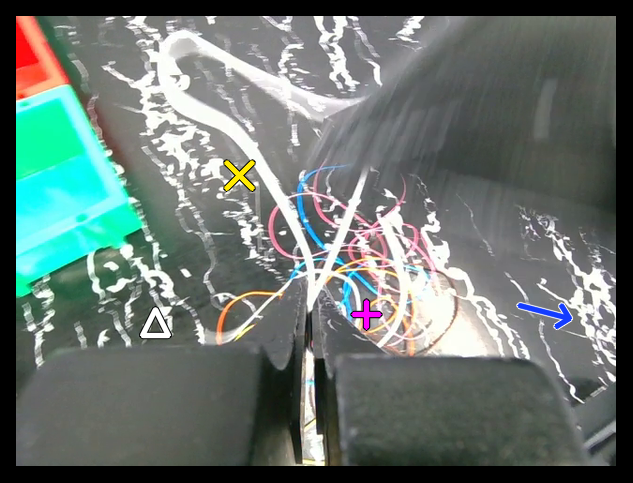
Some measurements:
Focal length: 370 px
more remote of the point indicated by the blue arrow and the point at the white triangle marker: the point indicated by the blue arrow
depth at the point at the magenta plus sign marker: 36.3 cm
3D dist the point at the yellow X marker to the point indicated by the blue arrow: 38.7 cm
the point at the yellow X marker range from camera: 38.6 cm
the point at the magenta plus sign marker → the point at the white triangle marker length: 20.0 cm
